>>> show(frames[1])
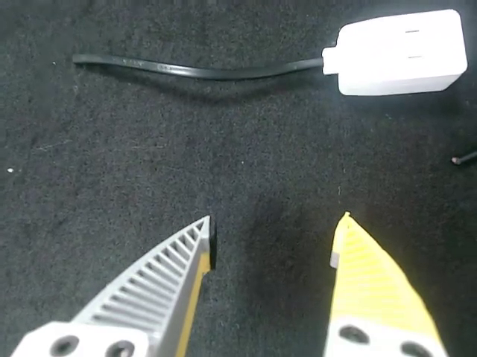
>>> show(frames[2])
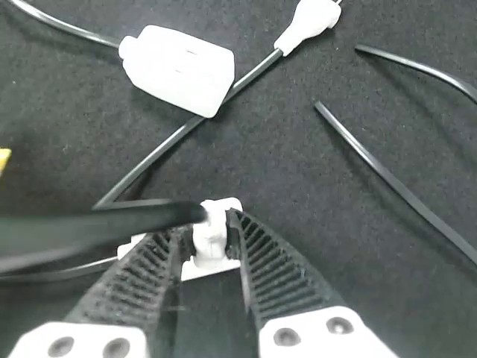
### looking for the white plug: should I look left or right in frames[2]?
right

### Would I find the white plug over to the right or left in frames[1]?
right

